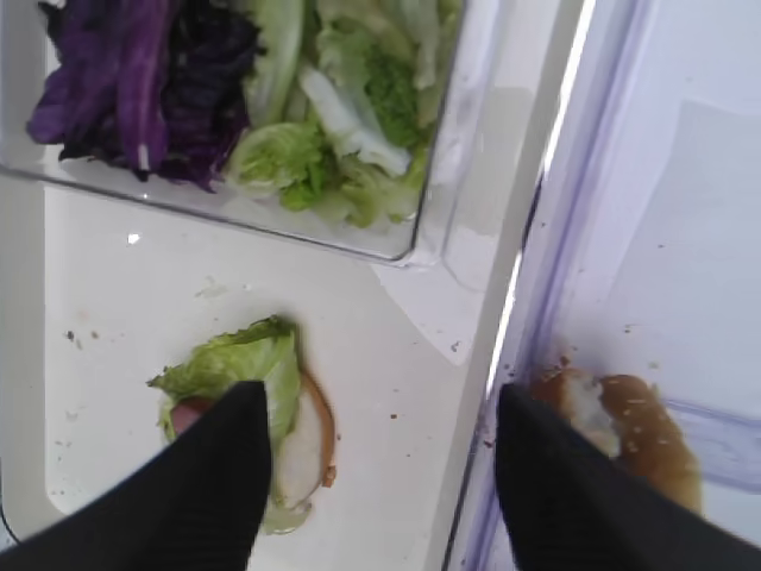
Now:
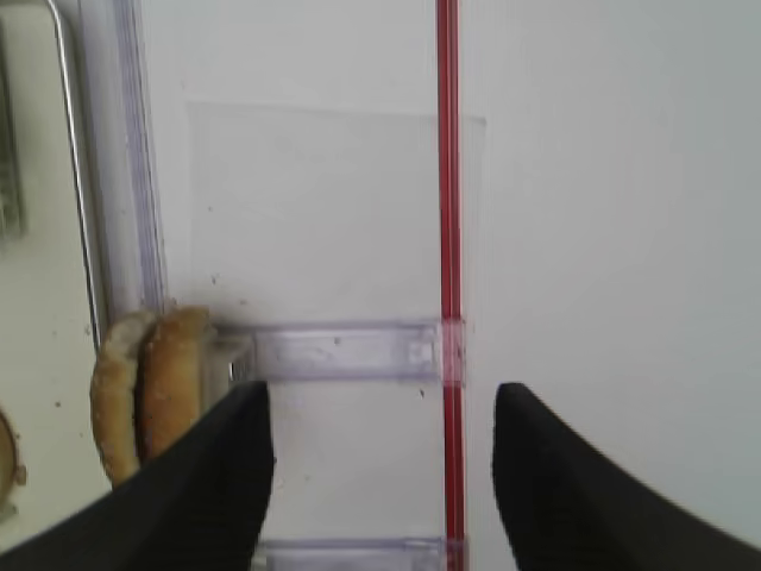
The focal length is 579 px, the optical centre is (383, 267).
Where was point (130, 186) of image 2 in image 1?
[565, 196]
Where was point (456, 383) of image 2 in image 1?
out of view
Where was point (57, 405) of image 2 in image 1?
[395, 413]
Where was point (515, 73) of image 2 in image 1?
out of view
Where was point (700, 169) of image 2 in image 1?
out of view
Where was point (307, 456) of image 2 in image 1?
hidden
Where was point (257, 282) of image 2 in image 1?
[686, 347]
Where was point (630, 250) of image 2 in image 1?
out of view
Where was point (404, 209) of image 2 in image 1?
out of view
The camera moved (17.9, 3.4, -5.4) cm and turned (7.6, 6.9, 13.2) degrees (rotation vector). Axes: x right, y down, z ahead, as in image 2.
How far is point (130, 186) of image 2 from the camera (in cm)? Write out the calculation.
Same point in image 1: (565, 196)
Lens distortion: small
Corrected for the turn = (565, 196) rotated by (-7.6, -6.9, -13.2) degrees = (478, 243)
Parallax in x = 478 - 130 = 348 px
Pixels from centre = 478 - 383 = 95 px
Depth = (focal length · move right - pixels from centre · move ahead) / parallax = (579 · 17.9 - 95 · (-5.4)) / 348 = (10364.1 - (-513)) / 348 = 10877.1 / 348 = 31.3 cm
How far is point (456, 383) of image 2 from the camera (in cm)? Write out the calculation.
Same point in image 1: out of view, so can't triangulate
Estimated depth ≈ 32.3 cm
